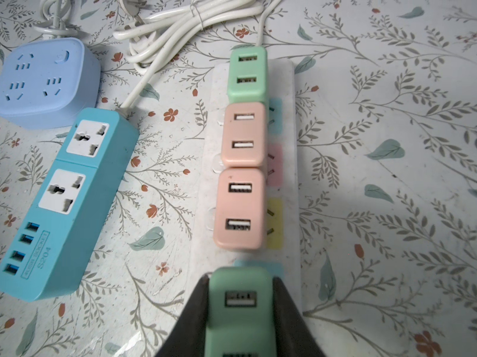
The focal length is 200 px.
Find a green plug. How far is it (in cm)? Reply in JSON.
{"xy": [249, 58], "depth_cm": 13.6}
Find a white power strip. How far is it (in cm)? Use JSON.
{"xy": [276, 257], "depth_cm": 13.6}
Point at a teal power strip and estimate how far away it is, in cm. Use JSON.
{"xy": [46, 258], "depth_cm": 15.7}
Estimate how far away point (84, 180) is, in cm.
17.6
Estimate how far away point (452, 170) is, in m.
0.166
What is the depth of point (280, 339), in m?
0.072
